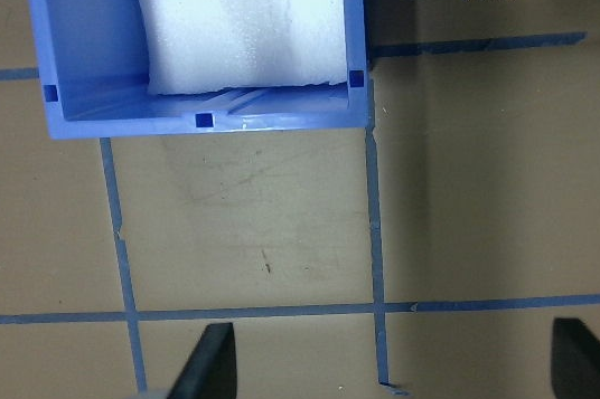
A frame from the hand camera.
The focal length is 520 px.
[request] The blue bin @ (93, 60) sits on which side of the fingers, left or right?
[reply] Left, no doubt.
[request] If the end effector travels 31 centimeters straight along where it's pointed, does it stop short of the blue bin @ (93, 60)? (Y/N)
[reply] N.
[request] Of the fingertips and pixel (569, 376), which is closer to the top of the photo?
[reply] The fingertips are closer to the top edge than pixel (569, 376).
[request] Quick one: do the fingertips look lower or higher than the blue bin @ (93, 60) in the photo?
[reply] In the photo, the fingertips appear lower than the blue bin @ (93, 60).
